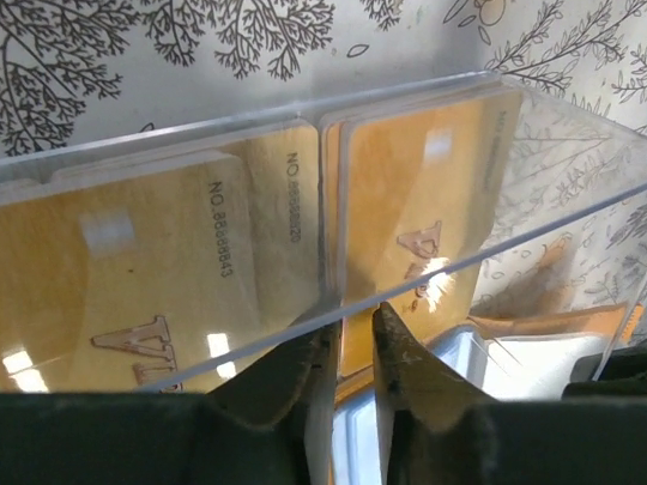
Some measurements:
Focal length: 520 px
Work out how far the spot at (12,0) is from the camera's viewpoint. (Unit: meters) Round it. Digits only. 0.08
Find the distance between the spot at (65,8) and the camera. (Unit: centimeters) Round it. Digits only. 9
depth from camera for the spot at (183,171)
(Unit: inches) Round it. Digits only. 4
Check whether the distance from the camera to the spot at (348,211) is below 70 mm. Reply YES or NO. NO
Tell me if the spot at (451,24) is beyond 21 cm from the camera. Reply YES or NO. NO
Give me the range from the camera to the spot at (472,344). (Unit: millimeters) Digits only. 212
